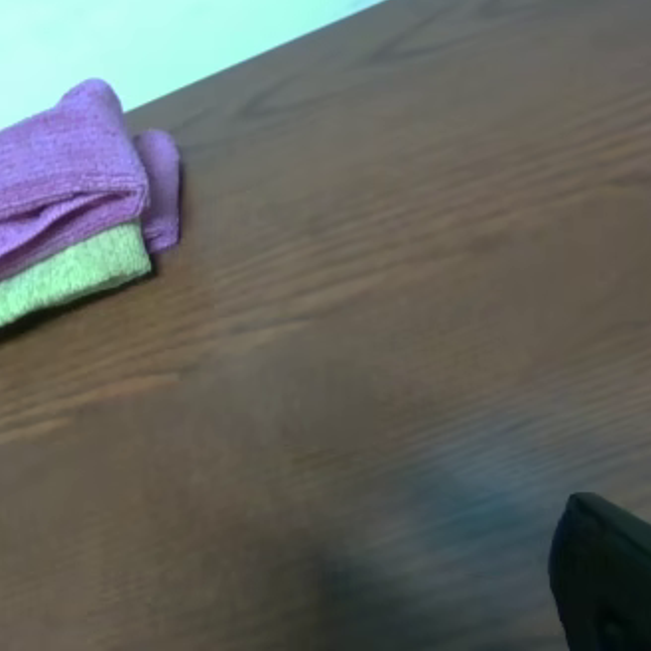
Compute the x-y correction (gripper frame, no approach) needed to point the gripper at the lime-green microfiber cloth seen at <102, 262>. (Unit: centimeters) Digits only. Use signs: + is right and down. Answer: [-8.7, 7.7]
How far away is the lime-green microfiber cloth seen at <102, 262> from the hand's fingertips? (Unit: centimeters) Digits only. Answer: 29.9
